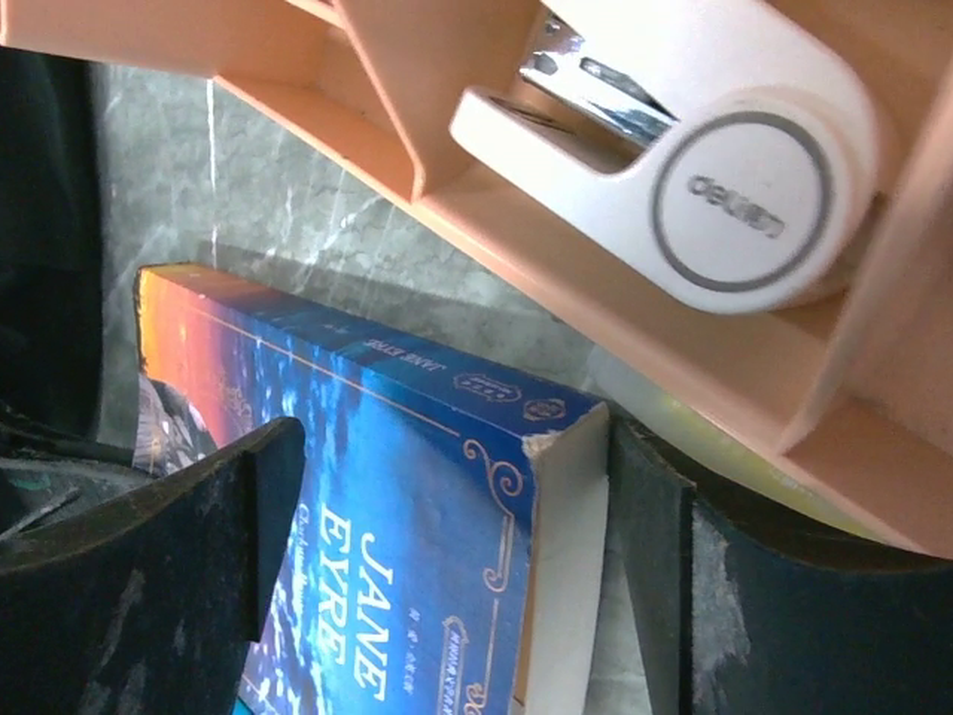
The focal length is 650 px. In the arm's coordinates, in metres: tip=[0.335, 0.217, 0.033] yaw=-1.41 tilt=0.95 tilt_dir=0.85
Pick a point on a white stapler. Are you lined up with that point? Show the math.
White stapler: pixel (715, 179)
Spot straight below the gripper: (454, 435)
Error right in the image ~ 0.066 m
Error up in the image ~ 0.053 m
Image right, in the arm's axes = (cos(yaw), sin(yaw)) = (cos(-1.41), sin(-1.41)) = (0.160, -0.987)
Image up, in the arm's axes = (-sin(yaw), cos(yaw)) = (0.987, 0.160)
Move = error right * image right + error up * image up = 0.066 * (0.160, -0.987) + 0.053 * (0.987, 0.160) = (0.063, -0.057) m
Goal = tip + move = (0.335, 0.217) + (0.063, -0.057) = (0.398, 0.160) m
Distance to move = sqrt(0.063**2 + (-0.057)**2) = 0.085 m
Lined up (within 0.02 m)? 0.085 >= 0.02, so no
